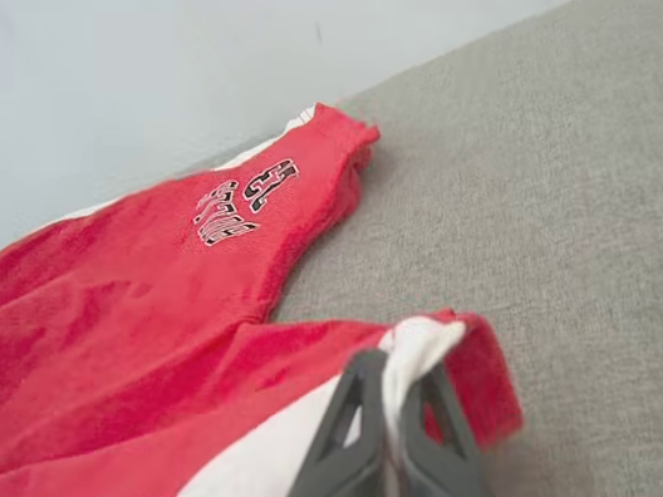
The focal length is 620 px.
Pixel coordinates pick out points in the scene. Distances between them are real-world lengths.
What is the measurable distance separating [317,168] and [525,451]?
0.627 ft

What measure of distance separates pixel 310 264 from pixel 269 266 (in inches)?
0.72

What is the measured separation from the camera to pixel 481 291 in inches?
8.40

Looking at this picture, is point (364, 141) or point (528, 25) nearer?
point (364, 141)

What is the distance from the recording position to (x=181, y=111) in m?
0.686

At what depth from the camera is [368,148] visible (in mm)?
328

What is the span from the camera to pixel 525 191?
242 millimetres

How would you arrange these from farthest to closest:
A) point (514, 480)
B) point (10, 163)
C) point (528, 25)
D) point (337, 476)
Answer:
point (10, 163)
point (528, 25)
point (514, 480)
point (337, 476)

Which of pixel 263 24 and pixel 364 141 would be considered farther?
pixel 263 24

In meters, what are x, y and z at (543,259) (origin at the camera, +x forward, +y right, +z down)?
(0.210, 0.074, 0.003)

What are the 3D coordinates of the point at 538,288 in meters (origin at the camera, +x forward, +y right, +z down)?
(0.202, 0.069, 0.013)

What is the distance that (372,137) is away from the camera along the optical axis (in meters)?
0.313

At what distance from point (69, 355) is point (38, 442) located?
0.062 meters

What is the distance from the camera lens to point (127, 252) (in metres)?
0.358

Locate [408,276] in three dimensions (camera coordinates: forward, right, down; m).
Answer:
(0.240, 0.030, 0.011)

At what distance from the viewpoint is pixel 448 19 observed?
22.77 inches

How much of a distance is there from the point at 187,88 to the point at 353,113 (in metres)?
0.324

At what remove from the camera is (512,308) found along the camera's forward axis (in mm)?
201

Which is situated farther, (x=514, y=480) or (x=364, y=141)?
(x=364, y=141)

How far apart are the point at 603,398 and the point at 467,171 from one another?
137mm

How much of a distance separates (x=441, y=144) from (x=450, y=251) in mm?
85

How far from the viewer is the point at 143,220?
37.5 cm

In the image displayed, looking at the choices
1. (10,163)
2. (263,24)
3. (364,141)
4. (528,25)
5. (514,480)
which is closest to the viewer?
(514,480)
